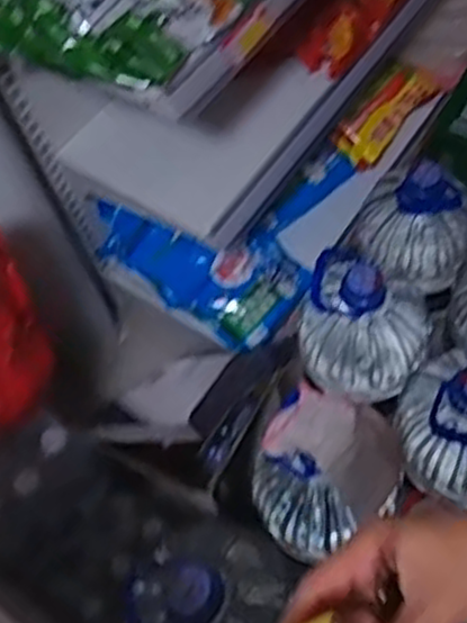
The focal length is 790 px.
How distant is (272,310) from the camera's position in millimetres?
1448

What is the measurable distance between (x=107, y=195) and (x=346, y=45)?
47.3 cm

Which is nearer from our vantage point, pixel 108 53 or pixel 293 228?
pixel 108 53

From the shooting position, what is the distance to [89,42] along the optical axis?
2.903 feet

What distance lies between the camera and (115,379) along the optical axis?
5.591ft

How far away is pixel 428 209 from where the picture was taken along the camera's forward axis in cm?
130.3

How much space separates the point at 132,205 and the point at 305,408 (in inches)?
17.91

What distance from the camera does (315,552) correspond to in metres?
1.198

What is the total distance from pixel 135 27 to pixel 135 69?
4.8cm

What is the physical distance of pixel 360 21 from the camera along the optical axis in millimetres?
1361

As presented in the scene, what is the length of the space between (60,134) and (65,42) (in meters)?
0.367

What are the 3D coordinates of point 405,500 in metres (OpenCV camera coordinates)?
(0.274, 0.293, 1.284)

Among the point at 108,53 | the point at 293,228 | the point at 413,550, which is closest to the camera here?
the point at 413,550

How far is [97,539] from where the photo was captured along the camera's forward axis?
1.354 m

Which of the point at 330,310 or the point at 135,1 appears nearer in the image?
the point at 135,1

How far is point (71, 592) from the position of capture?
4.290 feet

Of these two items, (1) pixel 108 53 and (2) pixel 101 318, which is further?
(2) pixel 101 318

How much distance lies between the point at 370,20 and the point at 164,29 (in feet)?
1.966

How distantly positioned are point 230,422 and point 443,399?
39.7 centimetres

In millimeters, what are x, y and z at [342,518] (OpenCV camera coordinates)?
(154, 280, 1140)

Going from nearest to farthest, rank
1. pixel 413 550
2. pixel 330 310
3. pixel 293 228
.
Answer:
1. pixel 413 550
2. pixel 330 310
3. pixel 293 228

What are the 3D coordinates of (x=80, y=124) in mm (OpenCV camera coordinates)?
(-236, -292, 1236)

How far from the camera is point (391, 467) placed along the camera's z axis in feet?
3.799
